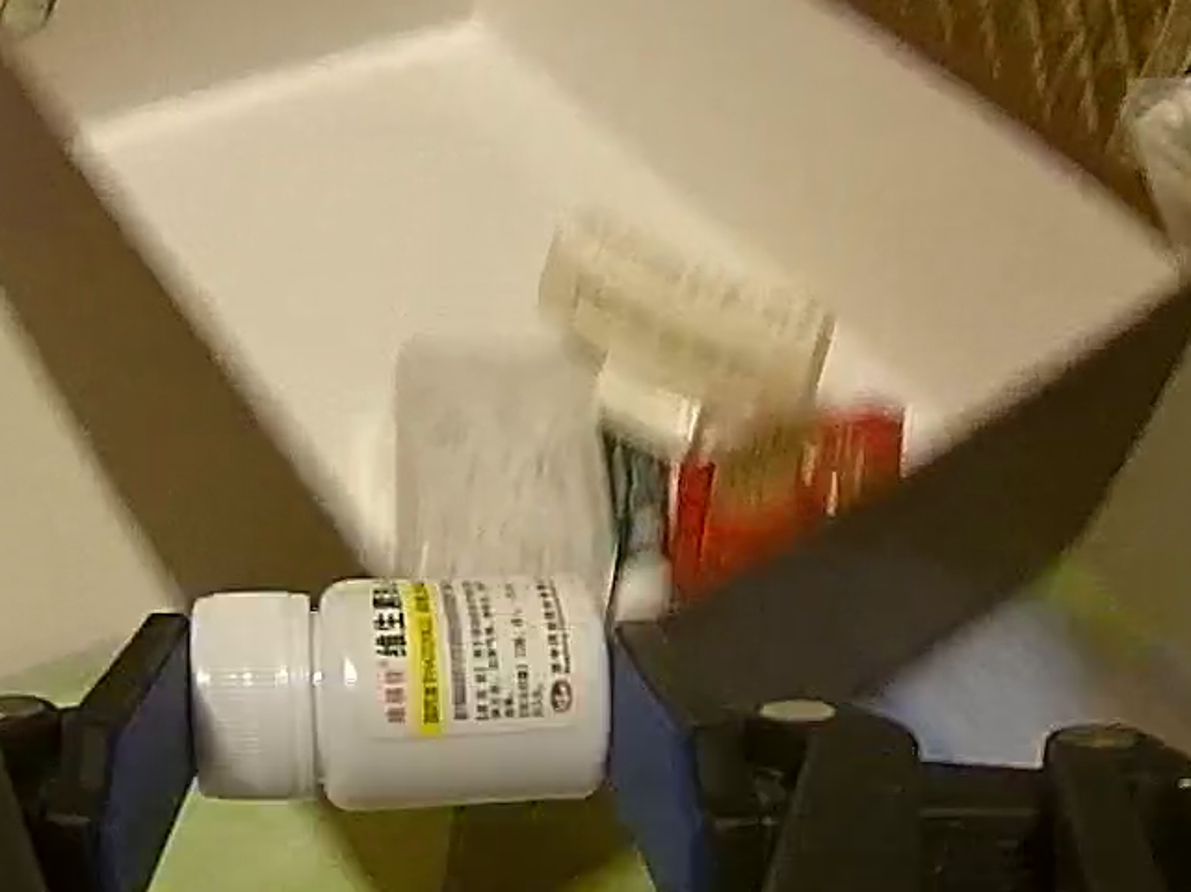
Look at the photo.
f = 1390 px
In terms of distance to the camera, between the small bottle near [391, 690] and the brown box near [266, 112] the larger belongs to the brown box.
